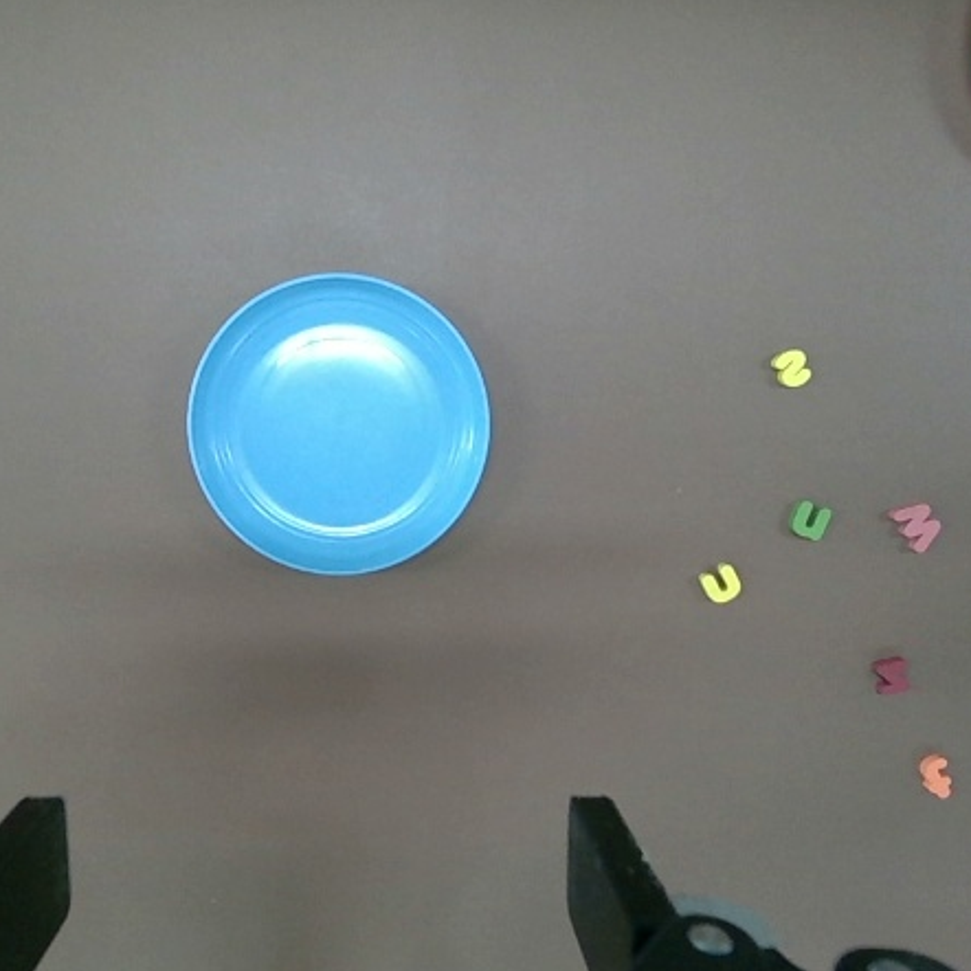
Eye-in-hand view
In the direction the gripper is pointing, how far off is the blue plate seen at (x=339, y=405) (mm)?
418 millimeters or so.
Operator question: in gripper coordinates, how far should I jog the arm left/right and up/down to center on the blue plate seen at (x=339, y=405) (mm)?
Move the gripper 14 millimeters to the left and 85 millimeters up.
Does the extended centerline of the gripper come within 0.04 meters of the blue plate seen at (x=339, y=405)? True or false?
False
